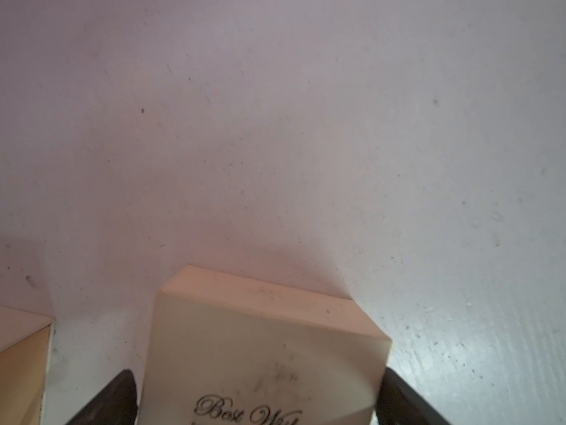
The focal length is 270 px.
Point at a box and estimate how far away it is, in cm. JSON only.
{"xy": [267, 358], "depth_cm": 8.7}
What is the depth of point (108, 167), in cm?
11.7
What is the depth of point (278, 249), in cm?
11.9
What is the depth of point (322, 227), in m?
0.116
